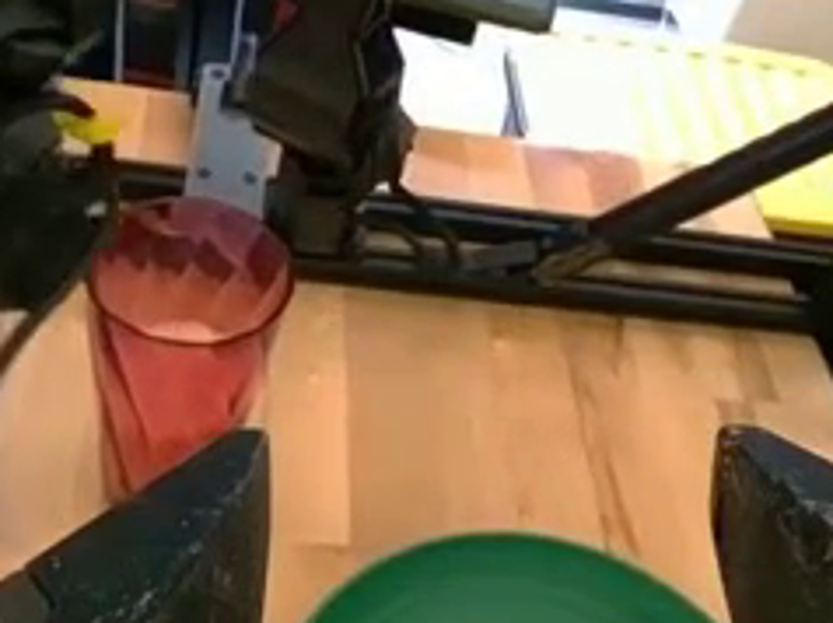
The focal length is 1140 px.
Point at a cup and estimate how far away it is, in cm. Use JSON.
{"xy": [187, 267], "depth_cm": 50.2}
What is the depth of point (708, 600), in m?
0.604
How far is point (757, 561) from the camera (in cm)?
9.5
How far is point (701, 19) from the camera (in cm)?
273.8
